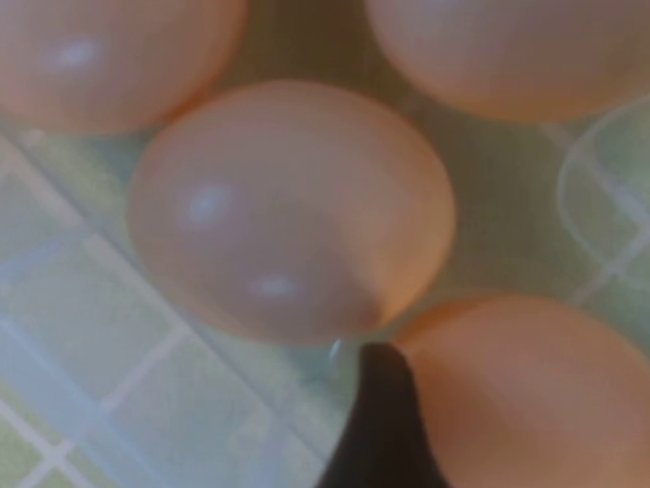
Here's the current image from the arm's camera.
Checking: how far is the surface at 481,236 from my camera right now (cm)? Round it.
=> It's about 15cm away.
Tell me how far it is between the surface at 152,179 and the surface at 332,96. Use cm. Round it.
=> It comes to 3cm.
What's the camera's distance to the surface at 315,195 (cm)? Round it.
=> 12cm or so.
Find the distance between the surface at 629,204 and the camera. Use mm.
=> 150mm, roughly.
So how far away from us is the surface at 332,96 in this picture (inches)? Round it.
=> About 5in.
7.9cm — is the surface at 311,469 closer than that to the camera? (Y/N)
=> N
